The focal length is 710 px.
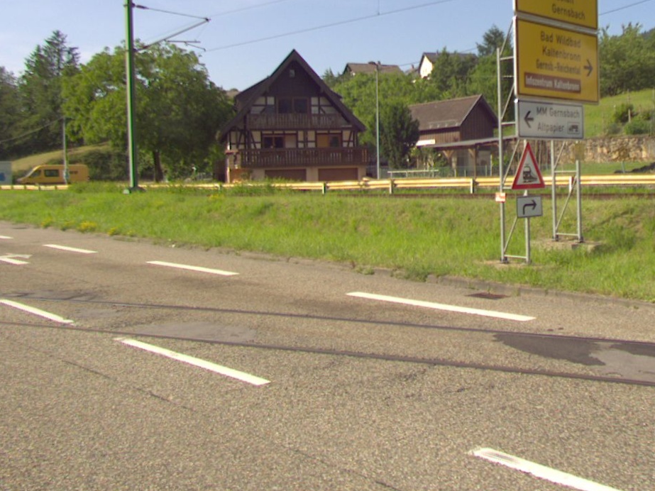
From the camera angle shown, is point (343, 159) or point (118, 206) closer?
point (118, 206)

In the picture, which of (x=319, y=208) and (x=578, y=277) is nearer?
(x=578, y=277)

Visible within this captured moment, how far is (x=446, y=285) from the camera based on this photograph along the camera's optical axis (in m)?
10.5

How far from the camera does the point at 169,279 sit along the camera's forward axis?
1190 centimetres

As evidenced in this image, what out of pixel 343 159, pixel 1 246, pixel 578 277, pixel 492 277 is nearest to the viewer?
pixel 578 277

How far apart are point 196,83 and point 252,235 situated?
147ft

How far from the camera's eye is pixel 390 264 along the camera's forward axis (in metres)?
11.9

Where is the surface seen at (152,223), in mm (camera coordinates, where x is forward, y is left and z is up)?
(21415, 4961, 662)

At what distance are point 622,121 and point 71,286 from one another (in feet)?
134

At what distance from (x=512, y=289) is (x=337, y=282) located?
277 cm

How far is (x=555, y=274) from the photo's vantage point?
32.2 feet

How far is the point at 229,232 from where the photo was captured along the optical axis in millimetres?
17433

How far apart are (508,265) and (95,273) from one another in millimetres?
7161

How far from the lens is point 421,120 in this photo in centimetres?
4956

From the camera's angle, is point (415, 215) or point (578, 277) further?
point (415, 215)

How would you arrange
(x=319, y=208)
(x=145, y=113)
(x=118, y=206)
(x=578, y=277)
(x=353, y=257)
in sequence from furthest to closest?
(x=145, y=113) > (x=118, y=206) > (x=319, y=208) > (x=353, y=257) > (x=578, y=277)

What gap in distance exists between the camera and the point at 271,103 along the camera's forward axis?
51.2 meters

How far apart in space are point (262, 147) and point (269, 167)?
4.25m

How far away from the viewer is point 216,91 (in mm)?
61207

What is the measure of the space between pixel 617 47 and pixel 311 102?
2874 cm

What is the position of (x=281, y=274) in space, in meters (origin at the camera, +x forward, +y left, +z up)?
(12.40, 0.75, -0.46)

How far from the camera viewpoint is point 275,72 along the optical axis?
49.5 meters

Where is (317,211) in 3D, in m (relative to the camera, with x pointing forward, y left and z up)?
(17.53, 0.20, 0.81)
